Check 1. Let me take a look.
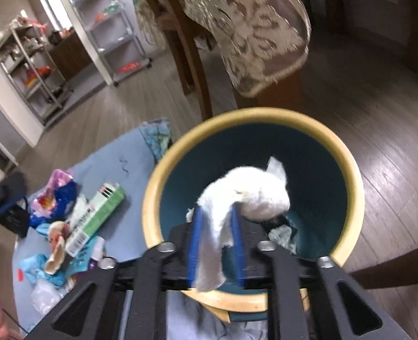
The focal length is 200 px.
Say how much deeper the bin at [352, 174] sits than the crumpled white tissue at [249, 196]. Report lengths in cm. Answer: 5.4 cm
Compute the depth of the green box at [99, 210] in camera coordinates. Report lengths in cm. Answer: 24.4 cm
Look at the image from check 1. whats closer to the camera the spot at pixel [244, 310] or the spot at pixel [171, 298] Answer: The spot at pixel [244, 310]
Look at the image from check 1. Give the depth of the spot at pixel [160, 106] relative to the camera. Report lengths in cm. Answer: 89.2 cm
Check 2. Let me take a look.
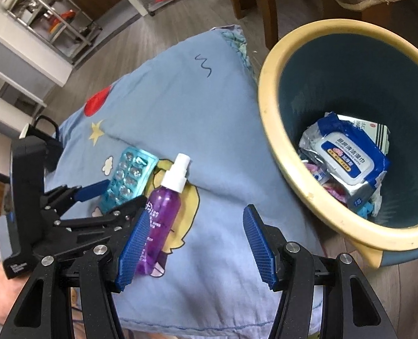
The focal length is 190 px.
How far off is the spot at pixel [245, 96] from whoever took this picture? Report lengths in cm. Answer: 19.9 cm
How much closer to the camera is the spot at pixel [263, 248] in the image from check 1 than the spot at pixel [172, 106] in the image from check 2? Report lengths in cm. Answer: 16.3 cm
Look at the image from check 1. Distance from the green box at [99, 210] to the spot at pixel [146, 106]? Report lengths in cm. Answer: 81.0 cm
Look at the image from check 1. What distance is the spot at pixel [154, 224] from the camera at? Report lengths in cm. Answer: 21.8 cm
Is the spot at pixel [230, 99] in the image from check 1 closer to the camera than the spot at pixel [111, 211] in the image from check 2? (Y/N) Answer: N
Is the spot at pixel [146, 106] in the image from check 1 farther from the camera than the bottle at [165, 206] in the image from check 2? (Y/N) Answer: Y
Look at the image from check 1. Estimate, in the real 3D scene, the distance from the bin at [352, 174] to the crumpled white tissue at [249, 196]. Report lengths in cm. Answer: 14.2 cm
